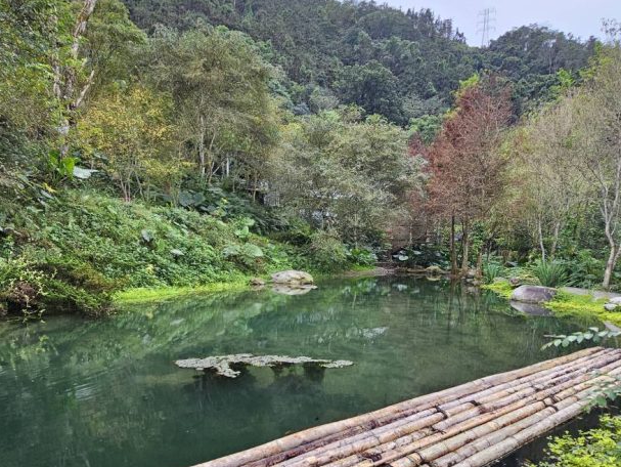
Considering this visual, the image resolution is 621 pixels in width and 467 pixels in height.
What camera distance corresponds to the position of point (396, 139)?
20.2 meters

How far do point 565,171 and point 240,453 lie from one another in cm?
1634

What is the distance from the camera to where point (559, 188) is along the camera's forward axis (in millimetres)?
15852

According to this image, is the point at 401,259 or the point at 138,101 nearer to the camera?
the point at 138,101

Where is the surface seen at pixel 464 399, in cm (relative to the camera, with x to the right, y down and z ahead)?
(169, 186, 438)

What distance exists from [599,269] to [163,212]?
53.4ft

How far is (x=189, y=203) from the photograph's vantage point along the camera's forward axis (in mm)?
18006

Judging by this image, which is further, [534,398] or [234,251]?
[234,251]

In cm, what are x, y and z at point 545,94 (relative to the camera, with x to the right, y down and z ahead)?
(1985, -1145, 3719)

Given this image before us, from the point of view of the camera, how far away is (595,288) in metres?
13.7

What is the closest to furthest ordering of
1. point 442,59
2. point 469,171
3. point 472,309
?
1. point 472,309
2. point 469,171
3. point 442,59

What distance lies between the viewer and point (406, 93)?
50869 mm

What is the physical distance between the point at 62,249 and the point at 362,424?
363 inches

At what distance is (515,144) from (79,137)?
19.1m

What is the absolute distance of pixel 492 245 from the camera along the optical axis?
23503 mm

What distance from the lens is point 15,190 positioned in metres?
10.4

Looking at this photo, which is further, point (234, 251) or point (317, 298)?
point (234, 251)

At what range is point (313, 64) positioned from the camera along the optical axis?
4731cm

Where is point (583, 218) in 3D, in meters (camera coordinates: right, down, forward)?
(11.47, -0.48, 17.92)

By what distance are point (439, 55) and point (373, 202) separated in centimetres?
4803

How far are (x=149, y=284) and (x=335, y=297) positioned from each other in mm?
5780

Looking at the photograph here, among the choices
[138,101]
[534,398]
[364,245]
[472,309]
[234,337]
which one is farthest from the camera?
[364,245]

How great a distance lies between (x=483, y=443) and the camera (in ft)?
11.5
